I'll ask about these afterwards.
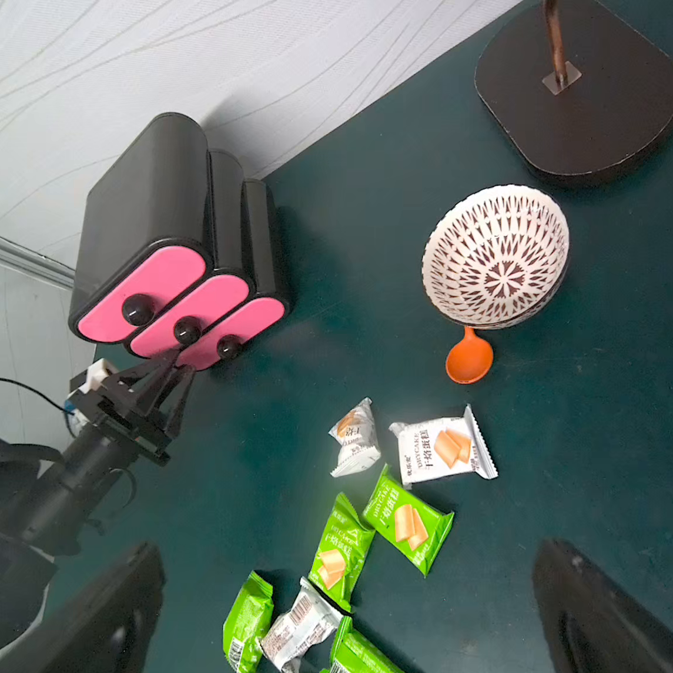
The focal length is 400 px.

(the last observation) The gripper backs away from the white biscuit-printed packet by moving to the left.
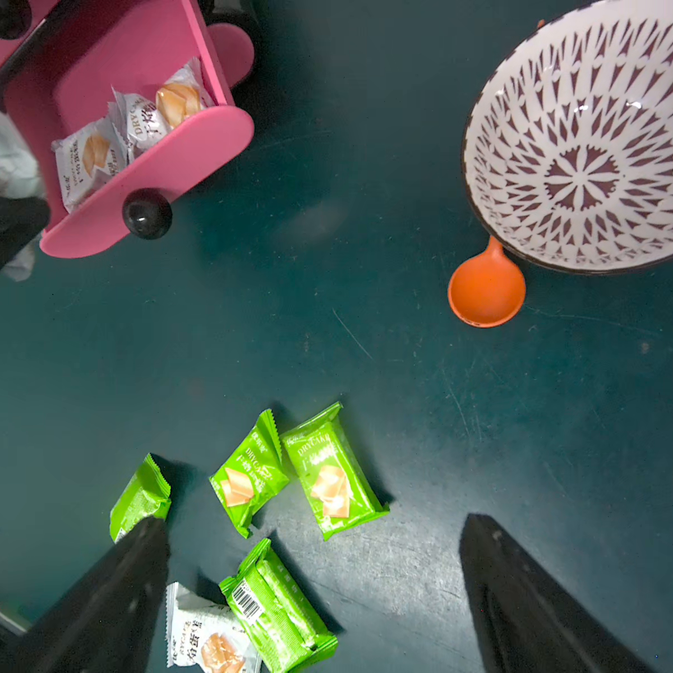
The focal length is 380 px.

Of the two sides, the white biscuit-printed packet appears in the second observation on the left.
